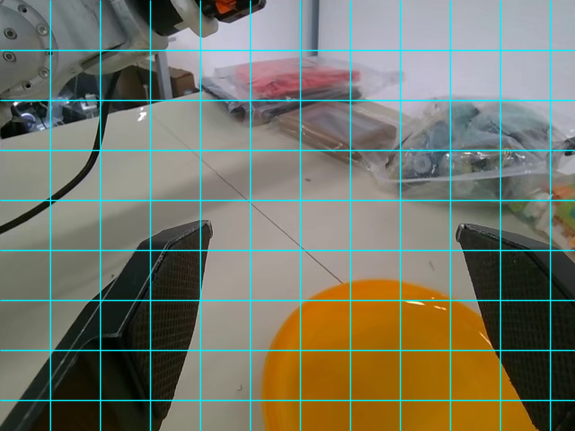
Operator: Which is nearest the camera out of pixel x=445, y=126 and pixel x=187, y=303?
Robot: Pixel x=187, y=303.
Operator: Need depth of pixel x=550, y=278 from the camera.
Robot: 6.6 cm.
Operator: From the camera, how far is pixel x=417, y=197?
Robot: 48.3 cm.
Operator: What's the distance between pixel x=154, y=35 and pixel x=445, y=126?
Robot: 38.3 cm.
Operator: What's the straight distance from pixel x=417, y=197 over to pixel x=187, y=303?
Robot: 45.5 cm.
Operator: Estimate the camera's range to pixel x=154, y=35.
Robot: 23.3 cm.
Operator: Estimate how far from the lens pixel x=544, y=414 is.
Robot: 6.7 cm.
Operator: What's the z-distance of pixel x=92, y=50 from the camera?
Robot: 22.0 cm.
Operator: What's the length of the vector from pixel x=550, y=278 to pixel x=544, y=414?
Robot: 2.6 cm.
